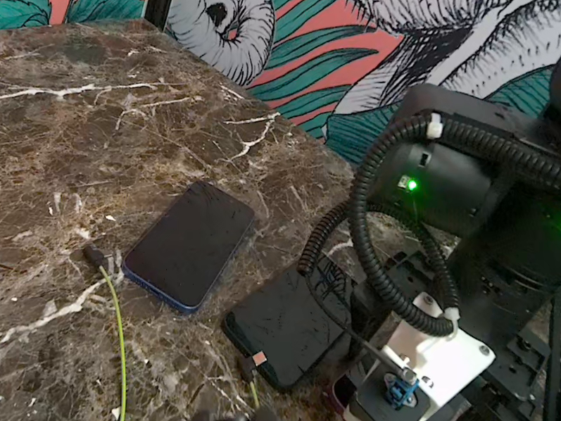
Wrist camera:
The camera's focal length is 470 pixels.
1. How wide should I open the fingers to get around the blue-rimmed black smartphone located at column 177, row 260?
7.1 centimeters, roughly.
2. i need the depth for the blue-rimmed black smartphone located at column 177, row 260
Roughly 39.7 centimeters from the viewpoint.
